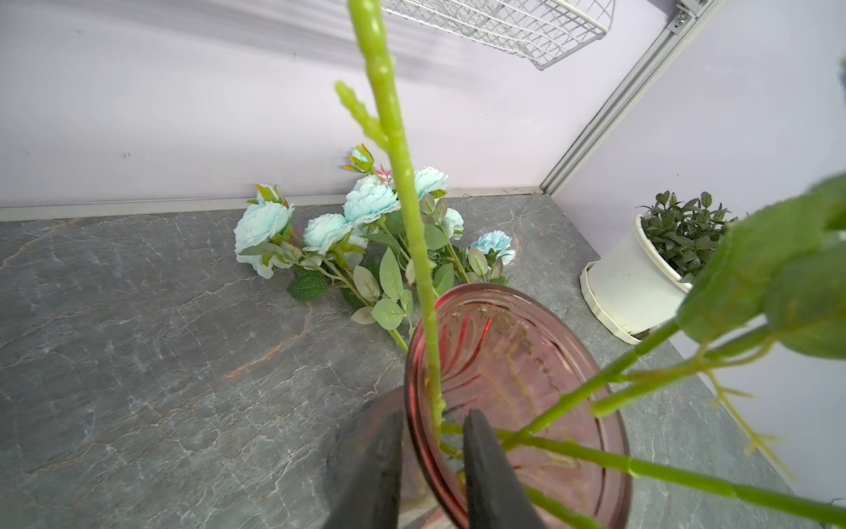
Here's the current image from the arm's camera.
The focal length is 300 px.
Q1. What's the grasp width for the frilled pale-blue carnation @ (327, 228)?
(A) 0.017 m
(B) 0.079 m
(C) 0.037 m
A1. (C) 0.037 m

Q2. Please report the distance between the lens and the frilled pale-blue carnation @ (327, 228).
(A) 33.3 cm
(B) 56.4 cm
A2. (A) 33.3 cm

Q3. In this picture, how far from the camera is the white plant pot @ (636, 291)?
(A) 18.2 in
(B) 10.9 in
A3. (A) 18.2 in

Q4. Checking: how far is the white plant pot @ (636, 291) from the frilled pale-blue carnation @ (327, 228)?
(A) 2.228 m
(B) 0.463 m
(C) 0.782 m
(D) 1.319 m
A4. (B) 0.463 m

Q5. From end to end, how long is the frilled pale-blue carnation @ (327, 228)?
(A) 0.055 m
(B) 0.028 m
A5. (A) 0.055 m

